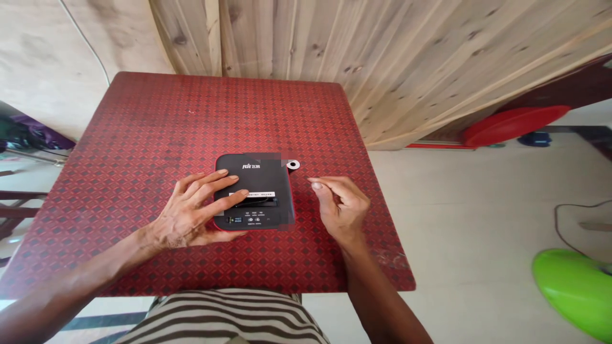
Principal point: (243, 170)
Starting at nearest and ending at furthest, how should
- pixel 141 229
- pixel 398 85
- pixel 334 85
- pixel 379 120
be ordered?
1. pixel 141 229
2. pixel 334 85
3. pixel 398 85
4. pixel 379 120

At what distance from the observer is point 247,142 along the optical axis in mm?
391

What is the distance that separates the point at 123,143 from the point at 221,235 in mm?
366

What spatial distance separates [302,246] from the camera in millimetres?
300

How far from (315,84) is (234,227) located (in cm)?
60.1

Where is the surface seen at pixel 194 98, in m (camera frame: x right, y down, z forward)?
(-0.141, -0.276, 0.445)

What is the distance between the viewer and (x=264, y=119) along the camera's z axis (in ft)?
1.402

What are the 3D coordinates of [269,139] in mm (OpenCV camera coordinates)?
(68, -108, 400)

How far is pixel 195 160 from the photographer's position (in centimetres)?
36.5

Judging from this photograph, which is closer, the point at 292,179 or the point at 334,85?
the point at 292,179

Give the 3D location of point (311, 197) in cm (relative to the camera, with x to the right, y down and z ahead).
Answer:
(10.9, 5.8, 24.4)

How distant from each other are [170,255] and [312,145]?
17.57 inches

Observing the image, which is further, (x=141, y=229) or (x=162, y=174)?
(x=162, y=174)

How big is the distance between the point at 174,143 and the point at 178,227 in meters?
0.273

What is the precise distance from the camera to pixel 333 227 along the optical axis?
0.243 metres

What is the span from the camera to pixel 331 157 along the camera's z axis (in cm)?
39.2

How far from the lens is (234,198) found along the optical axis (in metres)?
0.212

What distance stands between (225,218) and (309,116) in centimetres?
43.1

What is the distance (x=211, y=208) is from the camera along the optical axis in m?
0.198

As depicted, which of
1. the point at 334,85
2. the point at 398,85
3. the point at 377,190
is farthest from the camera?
the point at 398,85

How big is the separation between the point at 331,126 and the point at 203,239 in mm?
475

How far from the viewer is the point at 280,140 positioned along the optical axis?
40.0cm
